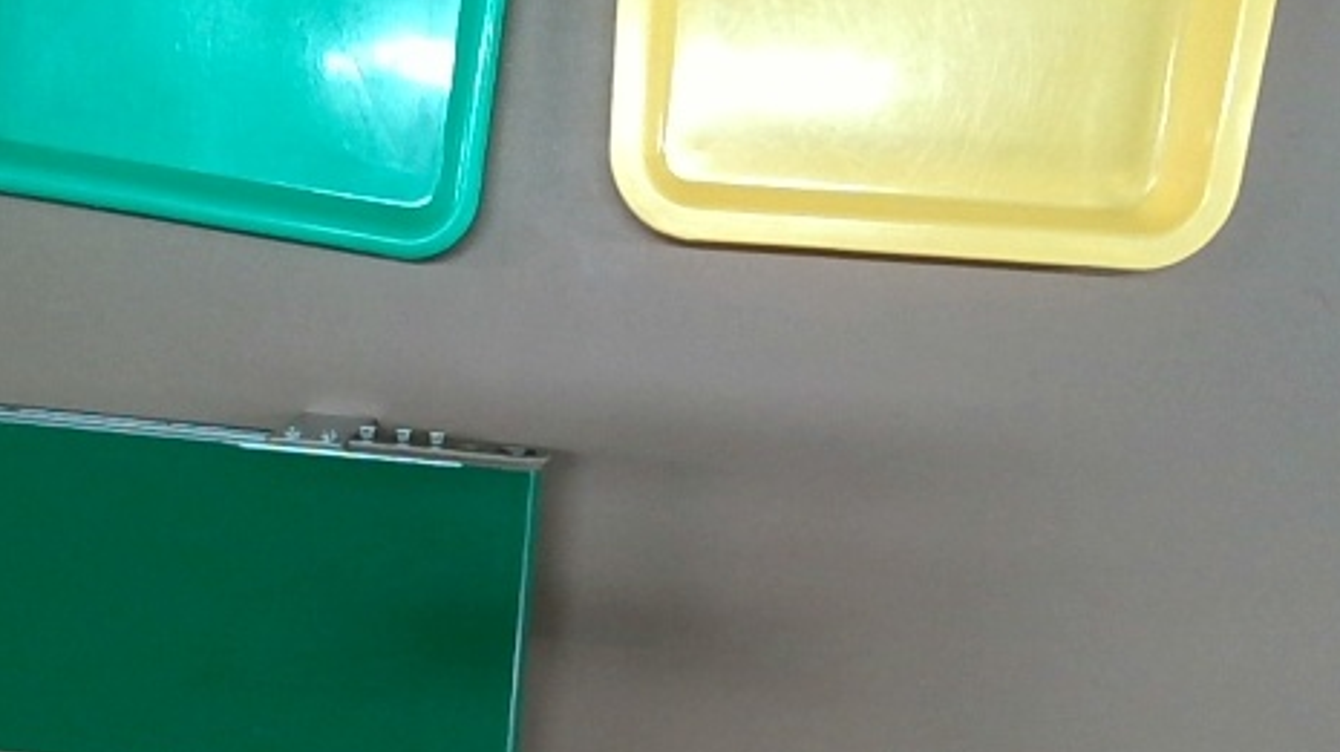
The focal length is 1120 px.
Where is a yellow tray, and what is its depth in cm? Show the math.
Position in the image: (955, 21)
Edge pixels: (615, 37), (1269, 37)
Span in the image = 1269 - 615 = 654 px
Physical span ~ 26.6 cm
Depth = focal length * physical span / span in the image = 1120 * 26.6 / 654 = 45.6 cm
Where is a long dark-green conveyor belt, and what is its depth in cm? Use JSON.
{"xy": [108, 586], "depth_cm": 47.0}
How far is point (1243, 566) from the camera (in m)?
0.530
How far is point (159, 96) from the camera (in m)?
0.490
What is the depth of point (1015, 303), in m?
0.504
